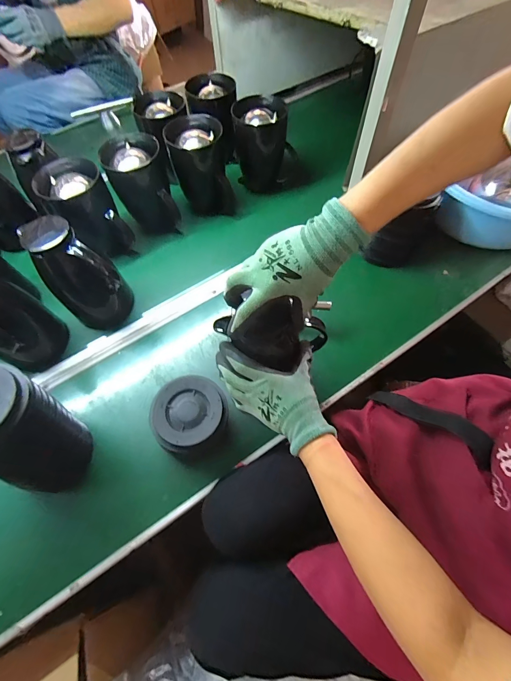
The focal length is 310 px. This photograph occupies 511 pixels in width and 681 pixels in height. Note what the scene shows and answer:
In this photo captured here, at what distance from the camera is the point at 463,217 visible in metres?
0.635

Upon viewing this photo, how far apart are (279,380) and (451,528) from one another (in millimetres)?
268

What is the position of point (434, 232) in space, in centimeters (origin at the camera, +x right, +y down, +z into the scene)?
(41.9, -25.3, 71.7)

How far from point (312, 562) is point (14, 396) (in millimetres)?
461

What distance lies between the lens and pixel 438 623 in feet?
0.821

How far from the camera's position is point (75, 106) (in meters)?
1.058

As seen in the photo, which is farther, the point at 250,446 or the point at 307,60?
the point at 307,60

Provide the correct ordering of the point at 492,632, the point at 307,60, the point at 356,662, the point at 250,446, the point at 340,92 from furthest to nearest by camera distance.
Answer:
the point at 340,92 → the point at 307,60 → the point at 250,446 → the point at 356,662 → the point at 492,632

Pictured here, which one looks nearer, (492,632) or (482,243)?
(492,632)

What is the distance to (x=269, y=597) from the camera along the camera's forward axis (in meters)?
0.424

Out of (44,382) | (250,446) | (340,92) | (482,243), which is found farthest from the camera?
(340,92)

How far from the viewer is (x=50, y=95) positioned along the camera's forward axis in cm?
100.6

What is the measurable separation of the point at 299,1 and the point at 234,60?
0.258m

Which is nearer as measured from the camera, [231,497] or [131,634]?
[231,497]

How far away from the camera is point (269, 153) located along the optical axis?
79.1 centimetres

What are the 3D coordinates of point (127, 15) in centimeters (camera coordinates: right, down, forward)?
(-39.8, -101.1, 95.5)

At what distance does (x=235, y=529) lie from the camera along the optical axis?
44.6 centimetres

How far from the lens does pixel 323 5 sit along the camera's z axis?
2.120 ft

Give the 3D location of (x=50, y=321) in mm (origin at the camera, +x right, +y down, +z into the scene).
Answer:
(-414, -39, 620)

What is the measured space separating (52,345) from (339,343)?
578mm

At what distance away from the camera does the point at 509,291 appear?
740 mm

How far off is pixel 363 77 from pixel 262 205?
0.774 meters

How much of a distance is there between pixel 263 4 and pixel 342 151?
554 millimetres
